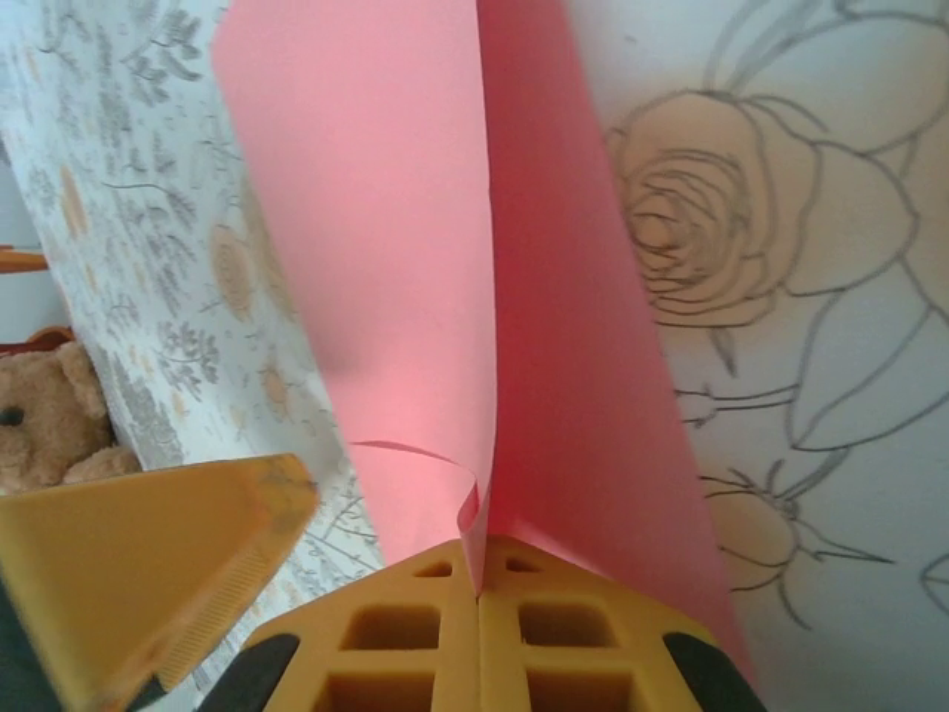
[request] At what distance from the camera does the teddy bear appear (mm)?
[reply] 475 millimeters
[request] Which lies at a shorter distance from the camera: the drawn rose at x=746, y=211 or the pink paper at x=358, y=97?
[reply] the drawn rose
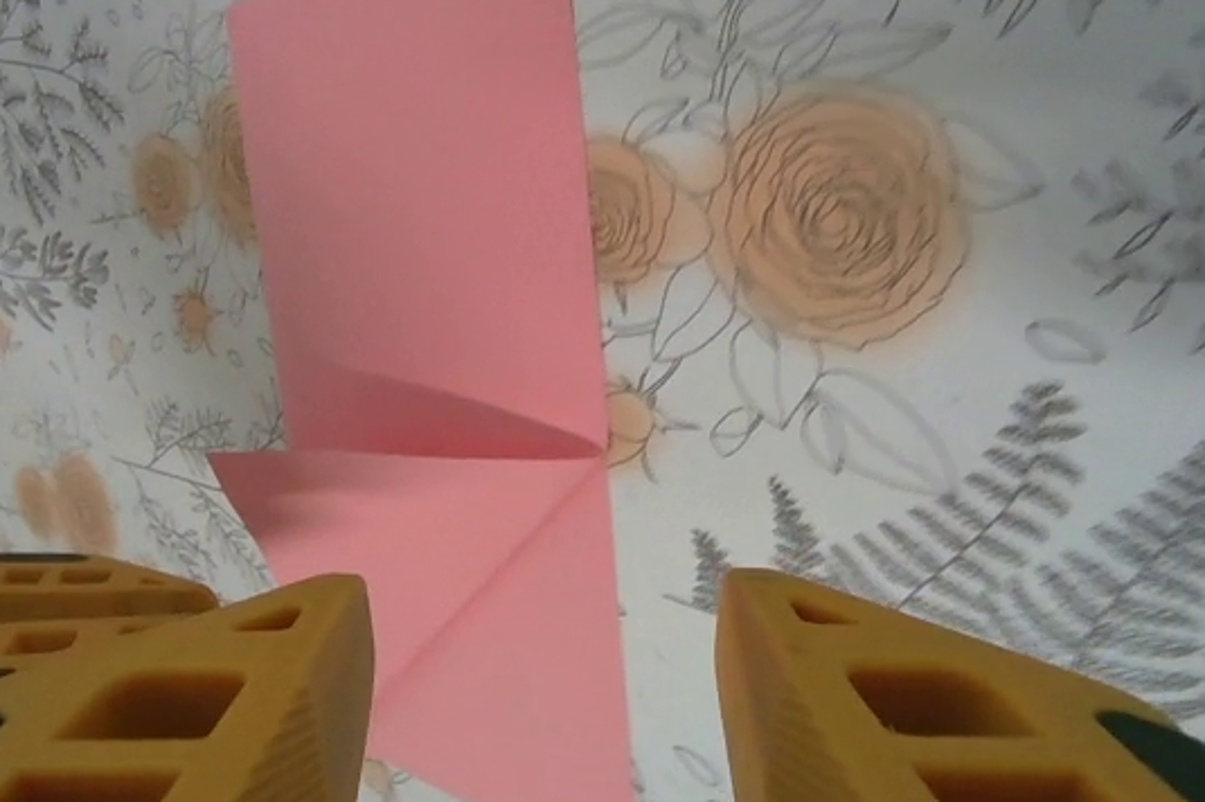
[request] At what distance from the camera does the salmon-pink paper plane appear (mm)?
[reply] 184 millimeters
